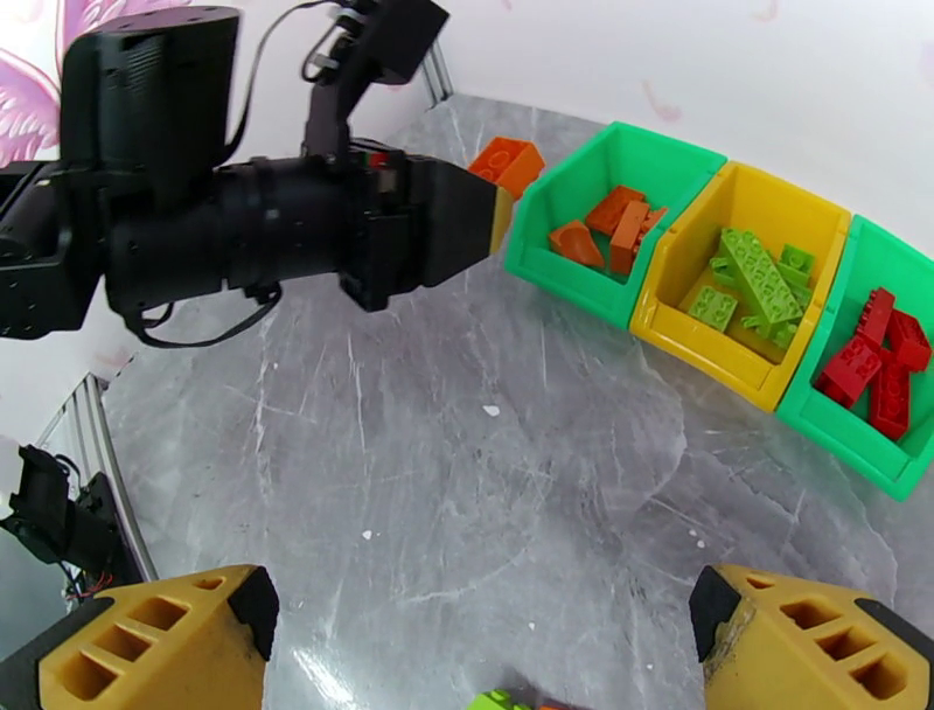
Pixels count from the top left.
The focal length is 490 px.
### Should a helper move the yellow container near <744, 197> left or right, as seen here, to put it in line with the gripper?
Left.

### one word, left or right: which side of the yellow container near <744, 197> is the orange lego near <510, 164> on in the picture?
Left.

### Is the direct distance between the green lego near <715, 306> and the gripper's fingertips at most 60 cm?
Yep.

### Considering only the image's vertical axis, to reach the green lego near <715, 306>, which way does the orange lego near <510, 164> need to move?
Down.

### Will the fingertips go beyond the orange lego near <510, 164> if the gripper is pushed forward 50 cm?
Yep.

